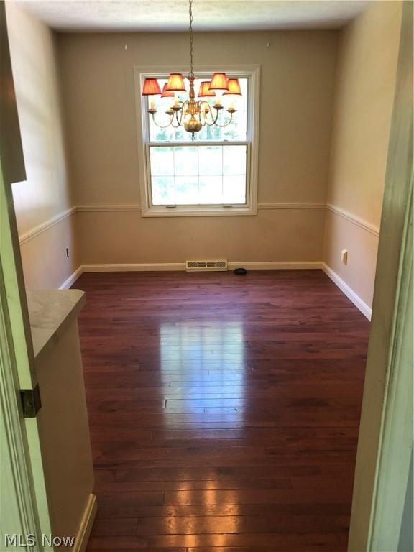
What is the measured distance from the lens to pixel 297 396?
262 centimetres

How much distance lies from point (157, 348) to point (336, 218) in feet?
8.65

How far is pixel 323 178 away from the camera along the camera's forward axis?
4984 mm

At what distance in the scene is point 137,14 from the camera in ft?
12.7

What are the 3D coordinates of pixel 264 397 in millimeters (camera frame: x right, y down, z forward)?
(362, 758, 2623)

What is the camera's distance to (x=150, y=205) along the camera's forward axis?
5.07 metres

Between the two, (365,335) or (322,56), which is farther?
(322,56)

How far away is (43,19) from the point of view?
4.00m

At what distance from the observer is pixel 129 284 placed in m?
4.80

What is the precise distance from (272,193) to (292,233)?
1.82ft

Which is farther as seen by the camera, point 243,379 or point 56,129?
point 56,129

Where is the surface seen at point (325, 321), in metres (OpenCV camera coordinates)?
(1.06, 0.41, 3.75)

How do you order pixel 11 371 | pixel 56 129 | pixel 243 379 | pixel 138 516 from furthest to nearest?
pixel 56 129
pixel 243 379
pixel 138 516
pixel 11 371

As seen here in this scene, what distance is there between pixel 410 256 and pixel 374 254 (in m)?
3.04

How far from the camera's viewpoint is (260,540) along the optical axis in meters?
1.68

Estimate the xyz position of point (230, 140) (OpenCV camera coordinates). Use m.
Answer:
(0.27, -1.58, 4.89)

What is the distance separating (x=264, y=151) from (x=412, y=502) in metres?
4.47

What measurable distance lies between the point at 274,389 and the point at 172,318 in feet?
4.56

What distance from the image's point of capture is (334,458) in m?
2.10

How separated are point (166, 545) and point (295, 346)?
74.9 inches

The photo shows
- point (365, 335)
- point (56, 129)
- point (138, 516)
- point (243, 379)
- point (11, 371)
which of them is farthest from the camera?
point (56, 129)

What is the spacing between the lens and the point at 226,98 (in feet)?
12.5
